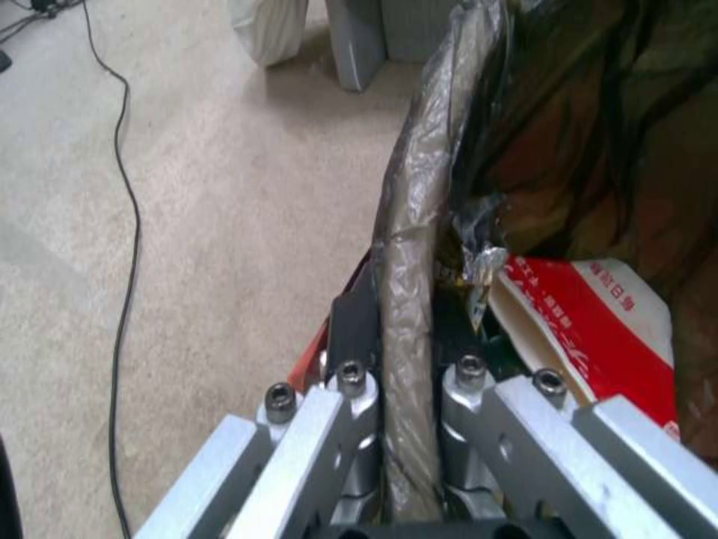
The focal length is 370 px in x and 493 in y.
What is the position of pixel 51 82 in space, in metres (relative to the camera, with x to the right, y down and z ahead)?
(-0.715, -0.336, 0.834)

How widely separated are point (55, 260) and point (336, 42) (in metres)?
0.501

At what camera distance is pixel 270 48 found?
646mm

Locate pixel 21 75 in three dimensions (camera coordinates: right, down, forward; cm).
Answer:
(-82.2, -36.6, 87.5)

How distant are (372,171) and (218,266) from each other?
0.793 feet

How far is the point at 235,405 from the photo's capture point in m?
0.400

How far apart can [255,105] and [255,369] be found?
404 millimetres

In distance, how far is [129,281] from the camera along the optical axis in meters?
0.497

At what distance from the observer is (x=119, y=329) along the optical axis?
0.461 m

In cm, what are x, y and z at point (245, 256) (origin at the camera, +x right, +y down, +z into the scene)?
(-15.3, -1.9, 49.6)

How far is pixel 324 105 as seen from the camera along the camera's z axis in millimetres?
631

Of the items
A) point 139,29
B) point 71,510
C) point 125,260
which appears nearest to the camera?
point 71,510

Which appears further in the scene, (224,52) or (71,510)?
(224,52)

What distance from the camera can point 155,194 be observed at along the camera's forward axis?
0.582m

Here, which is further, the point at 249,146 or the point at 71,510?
the point at 249,146

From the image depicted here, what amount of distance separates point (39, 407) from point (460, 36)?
0.544m

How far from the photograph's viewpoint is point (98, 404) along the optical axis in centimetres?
41.8

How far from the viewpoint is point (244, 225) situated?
20.63 inches

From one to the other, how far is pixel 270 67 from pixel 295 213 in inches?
12.29

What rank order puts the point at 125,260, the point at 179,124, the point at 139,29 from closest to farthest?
the point at 125,260
the point at 179,124
the point at 139,29

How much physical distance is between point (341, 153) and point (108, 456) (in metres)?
0.420

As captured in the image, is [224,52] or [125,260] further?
[224,52]

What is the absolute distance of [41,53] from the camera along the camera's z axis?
92.4 centimetres
